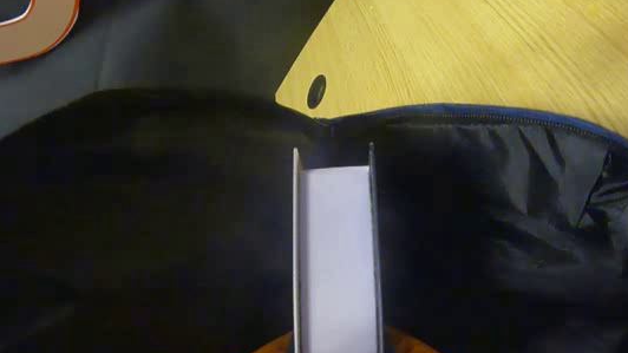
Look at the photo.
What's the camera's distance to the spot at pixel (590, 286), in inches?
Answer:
About 6.3 in
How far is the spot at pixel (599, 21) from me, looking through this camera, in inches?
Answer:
About 6.9 in
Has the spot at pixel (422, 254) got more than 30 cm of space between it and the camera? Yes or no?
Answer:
No
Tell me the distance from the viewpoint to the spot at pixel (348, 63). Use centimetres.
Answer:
About 47.9 cm
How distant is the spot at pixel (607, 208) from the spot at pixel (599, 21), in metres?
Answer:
About 0.138 m
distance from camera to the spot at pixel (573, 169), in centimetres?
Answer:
About 17.7 cm
